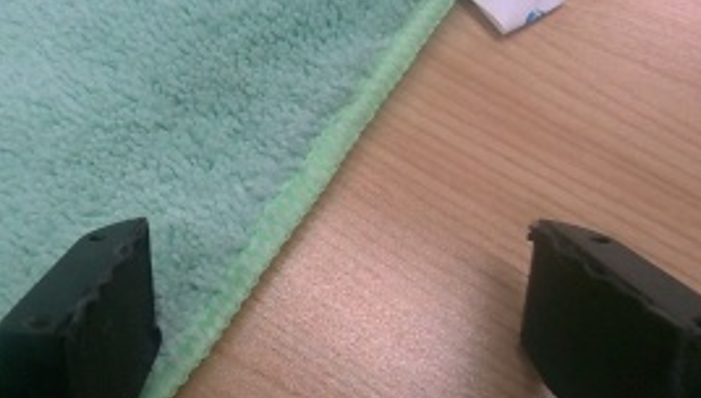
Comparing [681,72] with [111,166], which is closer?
[111,166]

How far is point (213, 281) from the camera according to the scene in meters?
0.091

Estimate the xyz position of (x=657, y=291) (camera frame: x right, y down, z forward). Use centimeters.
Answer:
(3.7, 1.1, 7.2)

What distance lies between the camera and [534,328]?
0.097m

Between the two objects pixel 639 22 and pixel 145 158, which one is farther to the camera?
pixel 639 22

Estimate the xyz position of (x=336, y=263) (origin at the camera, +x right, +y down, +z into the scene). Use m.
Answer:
(-0.003, 0.013, 0.111)

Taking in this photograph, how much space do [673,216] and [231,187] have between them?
3.51 inches

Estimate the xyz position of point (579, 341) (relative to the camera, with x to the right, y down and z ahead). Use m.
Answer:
(0.031, 0.020, 0.080)

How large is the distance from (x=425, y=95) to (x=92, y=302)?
0.086 metres

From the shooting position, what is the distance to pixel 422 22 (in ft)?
0.401

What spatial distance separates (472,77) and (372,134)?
0.030m

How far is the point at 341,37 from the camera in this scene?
4.53 inches

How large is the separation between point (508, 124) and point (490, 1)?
0.108 feet

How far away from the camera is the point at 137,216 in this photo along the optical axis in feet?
0.309

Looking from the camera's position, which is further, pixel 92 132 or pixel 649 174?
pixel 649 174

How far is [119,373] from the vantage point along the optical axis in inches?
2.78

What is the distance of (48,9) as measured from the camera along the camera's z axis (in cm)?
11.4

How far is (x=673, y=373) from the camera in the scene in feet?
0.216

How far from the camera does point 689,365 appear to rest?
0.213ft

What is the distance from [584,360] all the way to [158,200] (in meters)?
0.070

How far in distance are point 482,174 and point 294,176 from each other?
43 mm
